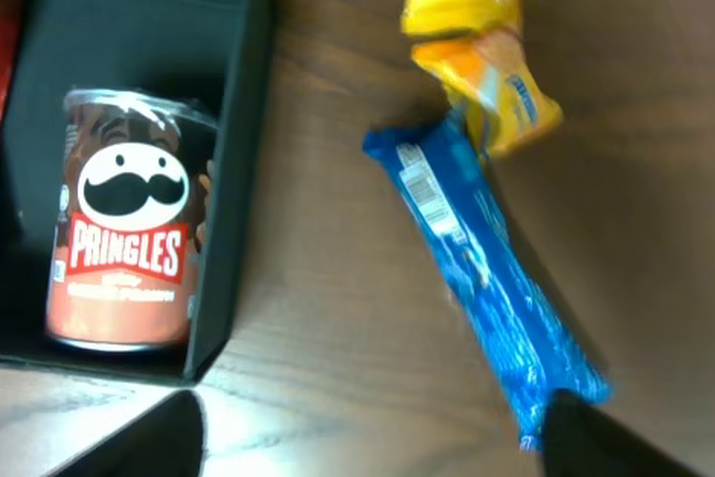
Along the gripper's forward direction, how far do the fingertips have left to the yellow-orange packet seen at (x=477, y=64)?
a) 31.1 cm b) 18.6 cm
b) 18.6 cm
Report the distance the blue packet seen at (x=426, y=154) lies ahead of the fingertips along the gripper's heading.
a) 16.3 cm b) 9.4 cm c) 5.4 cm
a) 16.3 cm
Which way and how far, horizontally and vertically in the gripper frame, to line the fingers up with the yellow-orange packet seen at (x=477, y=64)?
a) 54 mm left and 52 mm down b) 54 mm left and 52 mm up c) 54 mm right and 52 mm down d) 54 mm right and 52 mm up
d) 54 mm right and 52 mm up
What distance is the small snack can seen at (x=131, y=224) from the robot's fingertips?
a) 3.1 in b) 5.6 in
b) 5.6 in
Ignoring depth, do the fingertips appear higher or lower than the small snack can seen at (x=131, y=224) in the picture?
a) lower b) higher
a) lower
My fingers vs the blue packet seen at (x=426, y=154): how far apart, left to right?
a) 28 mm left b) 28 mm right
b) 28 mm right
